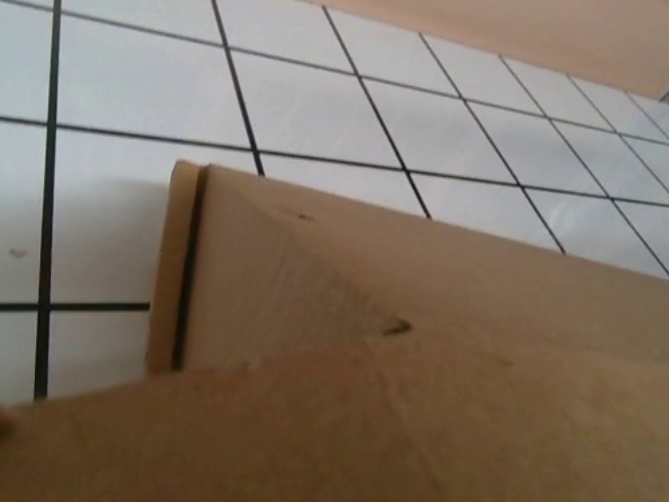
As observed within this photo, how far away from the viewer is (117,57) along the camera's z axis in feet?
0.951

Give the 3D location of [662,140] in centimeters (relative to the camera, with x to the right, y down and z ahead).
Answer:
(35.0, -11.8, 57.9)

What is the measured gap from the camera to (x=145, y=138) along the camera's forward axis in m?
0.258

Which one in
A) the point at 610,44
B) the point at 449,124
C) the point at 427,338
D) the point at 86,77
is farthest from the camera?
the point at 610,44

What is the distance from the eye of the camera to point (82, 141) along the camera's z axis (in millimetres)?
239

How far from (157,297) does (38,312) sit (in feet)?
0.144

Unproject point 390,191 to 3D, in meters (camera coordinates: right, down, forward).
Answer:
(0.033, -0.035, 0.313)

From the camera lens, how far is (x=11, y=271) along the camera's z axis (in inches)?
7.27

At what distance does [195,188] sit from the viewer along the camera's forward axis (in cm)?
17.7

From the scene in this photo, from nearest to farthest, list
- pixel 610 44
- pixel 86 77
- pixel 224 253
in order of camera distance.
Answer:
pixel 224 253
pixel 86 77
pixel 610 44

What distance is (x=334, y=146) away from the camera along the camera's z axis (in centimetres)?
31.8

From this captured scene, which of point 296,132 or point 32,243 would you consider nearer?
point 32,243

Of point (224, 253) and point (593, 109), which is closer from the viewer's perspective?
point (224, 253)

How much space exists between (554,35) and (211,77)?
0.442 m

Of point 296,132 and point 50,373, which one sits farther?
point 296,132

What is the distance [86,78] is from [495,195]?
0.845 ft

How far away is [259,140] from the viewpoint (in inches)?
11.56

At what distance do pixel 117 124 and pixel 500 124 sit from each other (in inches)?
11.99

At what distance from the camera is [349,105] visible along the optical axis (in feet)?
1.172

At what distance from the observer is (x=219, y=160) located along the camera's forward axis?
0.269 meters

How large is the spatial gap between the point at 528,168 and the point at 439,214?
12.8cm

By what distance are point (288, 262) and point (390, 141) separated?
0.267 metres

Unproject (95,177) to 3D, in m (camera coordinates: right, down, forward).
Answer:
(-0.105, -0.032, 0.229)
